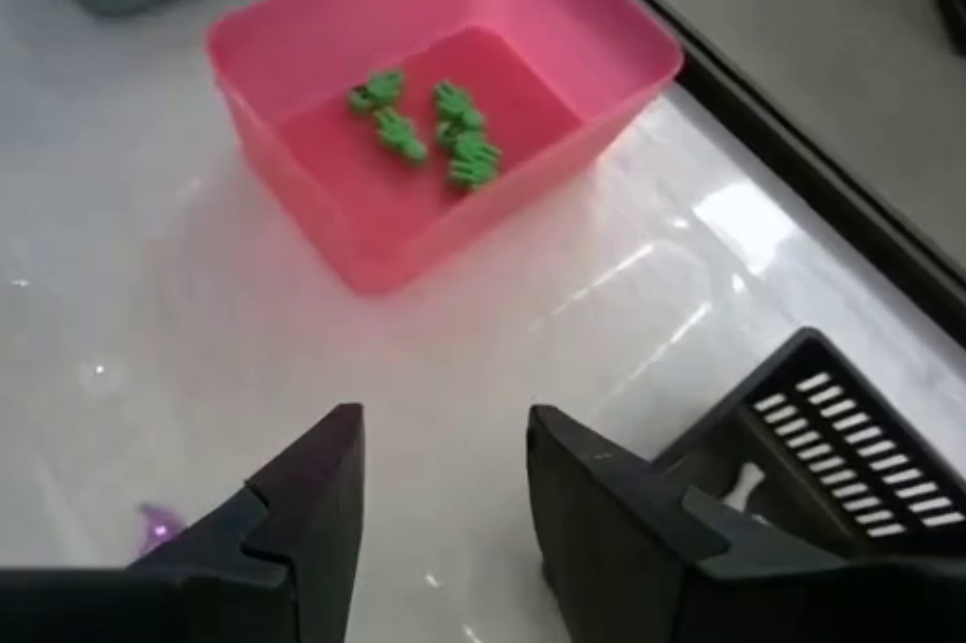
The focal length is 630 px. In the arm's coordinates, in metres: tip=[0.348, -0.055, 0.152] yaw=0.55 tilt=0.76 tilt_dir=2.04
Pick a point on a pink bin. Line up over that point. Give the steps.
Pink bin: at (561, 56)
Where the gripper would land: (397, 529)
Gap right in the image ≈ 0.087 m
Gap up in the image ≈ 0.241 m
Image right, in the arm's axes = (cos(yaw), sin(yaw)) = (cos(0.55), sin(0.55)) = (0.853, 0.523)
Image up, in the arm's axes = (-sin(yaw), cos(yaw)) = (-0.523, 0.853)
Move = gap right × image right + gap up × image up = 0.087 × (0.853, 0.523) + 0.241 × (-0.523, 0.853) = (-0.052, 0.251) m
Target = tip + move = (0.348, -0.055) + (-0.052, 0.251) = (0.296, 0.196) m
Distance to move = √((-0.052)² + 0.251²) = 0.256 m
Lined up to begin with (within 0.02 m)? 0.256 ≥ 0.02, so no
